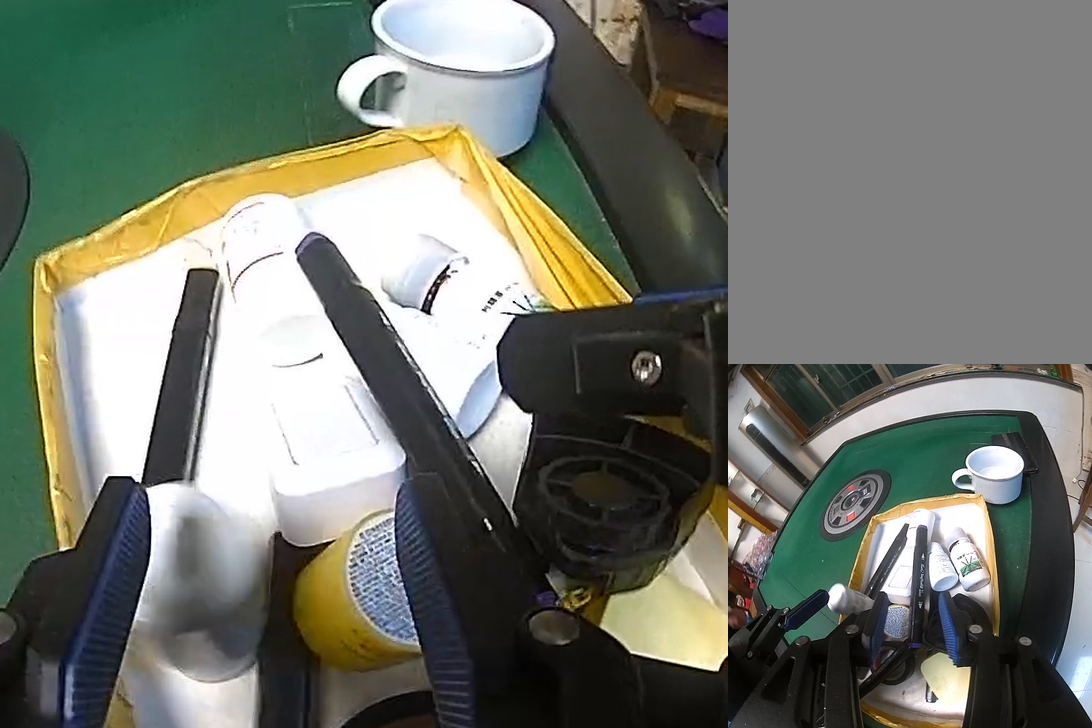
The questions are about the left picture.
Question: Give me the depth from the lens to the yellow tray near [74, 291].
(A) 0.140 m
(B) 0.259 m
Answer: (B)

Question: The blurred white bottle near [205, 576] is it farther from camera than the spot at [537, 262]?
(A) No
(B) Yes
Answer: (A)

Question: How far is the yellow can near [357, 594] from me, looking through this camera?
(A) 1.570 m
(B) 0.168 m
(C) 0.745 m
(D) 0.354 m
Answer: (B)

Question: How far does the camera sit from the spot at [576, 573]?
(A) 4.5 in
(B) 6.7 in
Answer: (B)

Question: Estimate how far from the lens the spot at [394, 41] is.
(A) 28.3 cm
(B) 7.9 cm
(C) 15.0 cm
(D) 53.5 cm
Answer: (A)

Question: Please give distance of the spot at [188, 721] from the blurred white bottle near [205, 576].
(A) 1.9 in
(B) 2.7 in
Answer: (B)

